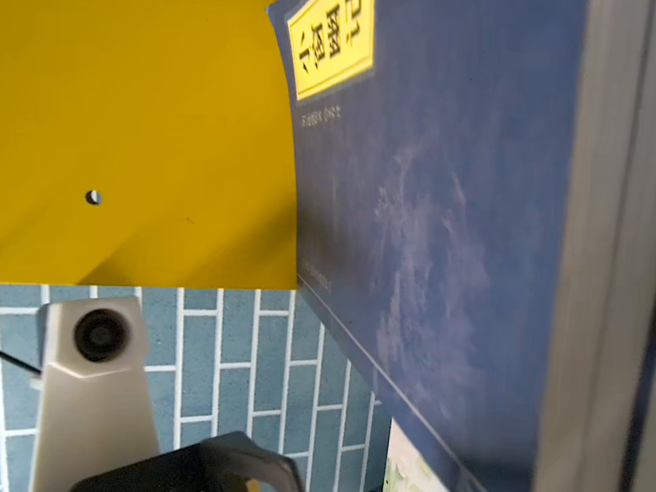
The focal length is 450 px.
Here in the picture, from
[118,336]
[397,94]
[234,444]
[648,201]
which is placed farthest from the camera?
[118,336]

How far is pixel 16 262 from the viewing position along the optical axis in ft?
0.691

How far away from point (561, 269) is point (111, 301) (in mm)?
196

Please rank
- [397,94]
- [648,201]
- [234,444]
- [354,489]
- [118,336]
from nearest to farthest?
[648,201]
[397,94]
[234,444]
[118,336]
[354,489]

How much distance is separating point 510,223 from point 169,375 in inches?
21.51

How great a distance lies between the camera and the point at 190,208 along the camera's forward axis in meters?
0.223

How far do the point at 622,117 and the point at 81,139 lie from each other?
209 mm

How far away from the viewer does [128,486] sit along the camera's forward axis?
0.193m

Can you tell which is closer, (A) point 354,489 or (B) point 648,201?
(B) point 648,201

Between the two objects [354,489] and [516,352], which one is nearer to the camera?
[516,352]

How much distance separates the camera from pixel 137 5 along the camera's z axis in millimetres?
209

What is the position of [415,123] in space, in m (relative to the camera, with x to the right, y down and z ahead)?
(0.019, -0.024, 0.094)

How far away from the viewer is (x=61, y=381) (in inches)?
7.90

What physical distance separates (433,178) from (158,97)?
0.163 meters

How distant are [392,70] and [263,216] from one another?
0.134 m

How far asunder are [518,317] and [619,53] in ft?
0.113

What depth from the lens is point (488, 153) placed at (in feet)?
0.227

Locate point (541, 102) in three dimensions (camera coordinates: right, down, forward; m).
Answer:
(0.029, -0.018, 0.058)

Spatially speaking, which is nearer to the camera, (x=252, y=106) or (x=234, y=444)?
(x=234, y=444)

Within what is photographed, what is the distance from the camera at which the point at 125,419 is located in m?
0.211

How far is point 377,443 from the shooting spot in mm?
635

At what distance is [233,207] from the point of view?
0.743ft

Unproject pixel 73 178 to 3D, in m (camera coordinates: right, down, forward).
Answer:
(-0.102, -0.025, 0.211)
